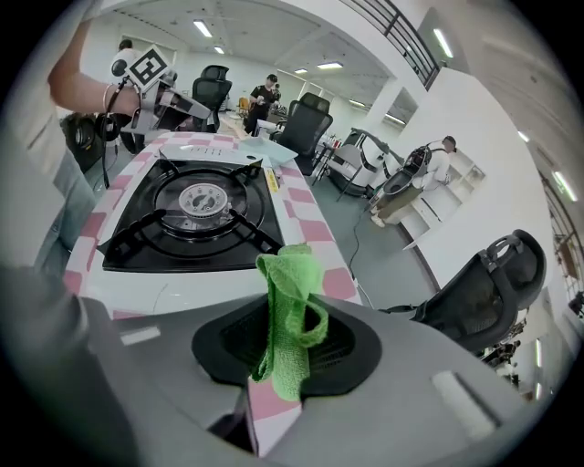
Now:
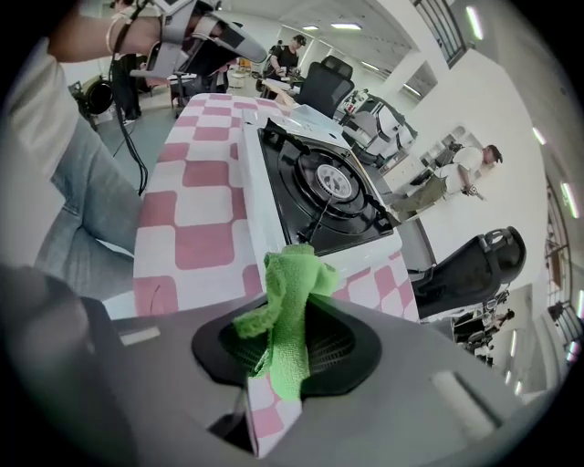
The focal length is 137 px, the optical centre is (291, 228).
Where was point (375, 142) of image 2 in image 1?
[360, 173]
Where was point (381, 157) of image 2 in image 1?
[371, 188]
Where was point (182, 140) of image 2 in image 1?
[130, 173]
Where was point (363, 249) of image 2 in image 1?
[189, 279]
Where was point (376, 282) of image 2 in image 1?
hidden
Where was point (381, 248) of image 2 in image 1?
[237, 284]
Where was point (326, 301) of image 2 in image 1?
on the gripper
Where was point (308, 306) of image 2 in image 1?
on the gripper
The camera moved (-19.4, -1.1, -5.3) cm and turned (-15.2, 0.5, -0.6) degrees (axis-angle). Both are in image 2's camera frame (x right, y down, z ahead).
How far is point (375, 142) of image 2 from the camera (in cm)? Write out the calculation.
Same point in image 1: (360, 173)
Lens distortion: too large to triangulate
Estimated depth ≈ 183.4 cm
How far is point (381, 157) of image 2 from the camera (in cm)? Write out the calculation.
Same point in image 1: (371, 188)
Lens distortion: too large to triangulate
Estimated depth ≈ 225.6 cm
